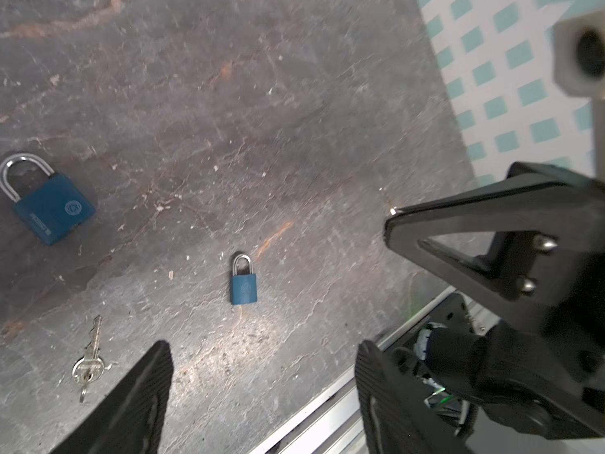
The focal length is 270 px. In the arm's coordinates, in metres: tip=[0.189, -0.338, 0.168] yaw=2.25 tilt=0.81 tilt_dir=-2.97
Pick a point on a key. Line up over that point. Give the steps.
Key: at (87, 368)
Where the gripper would land: (175, 304)
Error right in the picture ≈ -0.059 m
Error up in the picture ≈ -0.038 m
Picture right, in the arm's axes = (cos(yaw), sin(yaw)) = (cos(2.25), sin(2.25)) = (-0.628, 0.778)
Picture up, in the arm's axes = (-sin(yaw), cos(yaw)) = (-0.778, -0.628)
Move = error right × picture right + error up × picture up = -0.059 × (-0.628, 0.778) + (-0.038) × (-0.778, -0.628) = (0.067, -0.022) m
Target = tip + move = (0.189, -0.338) + (0.067, -0.022) = (0.256, -0.360) m
Distance to move = √(0.067² + (-0.022)²) = 0.071 m
Lined up before the move (within 0.02 m)? 0.071 ≥ 0.02, so no
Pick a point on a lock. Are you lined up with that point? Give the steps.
Lock: at (242, 282)
Where the gripper would land: (175, 304)
Error right in the picture ≈ 0.058 m
Error up in the picture ≈ 0.016 m
Picture right, in the arm's axes = (cos(yaw), sin(yaw)) = (cos(2.25), sin(2.25)) = (-0.628, 0.778)
Picture up, in the arm's axes = (-sin(yaw), cos(yaw)) = (-0.778, -0.628)
Move = error right × picture right + error up × picture up = 0.058 × (-0.628, 0.778) + 0.016 × (-0.778, -0.628) = (-0.049, 0.035) m
Target = tip + move = (0.189, -0.338) + (-0.049, 0.035) = (0.140, -0.303) m
Distance to move = √((-0.049)² + 0.035²) = 0.060 m
Lined up (within 0.02 m)? 0.060 ≥ 0.02, so no
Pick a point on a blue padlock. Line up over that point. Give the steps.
Blue padlock: at (55, 207)
Where the gripper would land: (175, 304)
Error right in the picture ≈ -0.090 m
Error up in the picture ≈ 0.069 m
Picture right, in the arm's axes = (cos(yaw), sin(yaw)) = (cos(2.25), sin(2.25)) = (-0.628, 0.778)
Picture up, in the arm's axes = (-sin(yaw), cos(yaw)) = (-0.778, -0.628)
Move = error right × picture right + error up × picture up = -0.090 × (-0.628, 0.778) + 0.069 × (-0.778, -0.628) = (0.003, -0.113) m
Target = tip + move = (0.189, -0.338) + (0.003, -0.113) = (0.192, -0.451) m
Distance to move = √(0.003² + (-0.113)²) = 0.113 m
Lined up before the move (within 0.02 m)? 0.113 ≥ 0.02, so no
